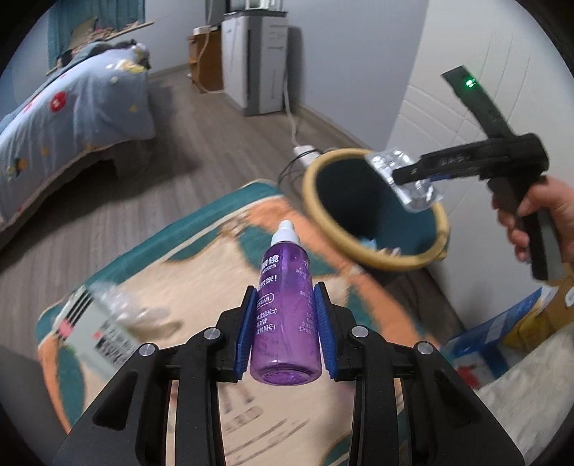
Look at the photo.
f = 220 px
- Give an estimate of the distance between the surface at x=194, y=306 and the surface at x=285, y=344. (Unit: meters) A rough figure will do.
- Around 0.20 m, point to point.
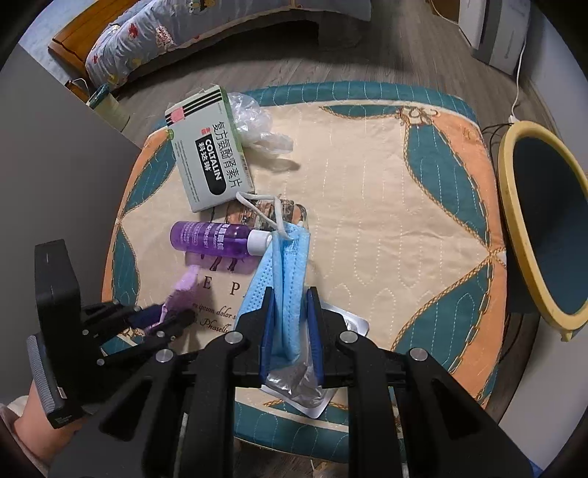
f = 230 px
- Give an estimate of the distance between the surface at x=448, y=129 and the surface at x=315, y=163. (Unit: meters) A rough figure will do.
- Around 0.16 m, point to point.
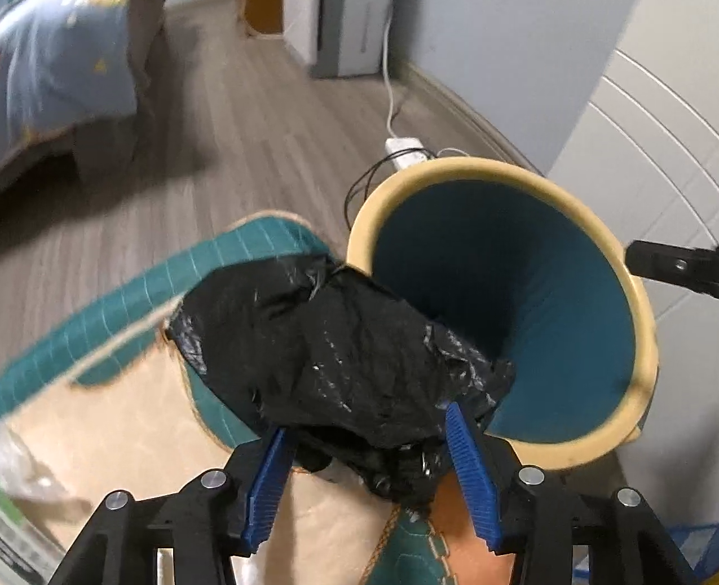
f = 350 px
- Give an estimate of the distance between the surface at x=469, y=440 and the surface at x=116, y=258. (Unit: meters) A rough figure will do.
- Around 0.66 m, point to point.
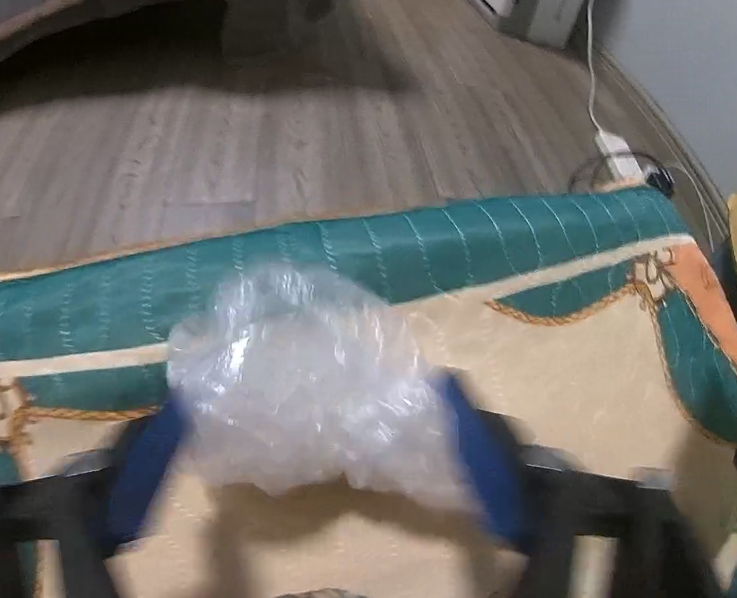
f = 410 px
- Give an estimate of the distance between the surface at x=341, y=382 and the surface at x=236, y=390. (Unit: meters) A rough figure will do.
- Around 0.03 m, point to point.
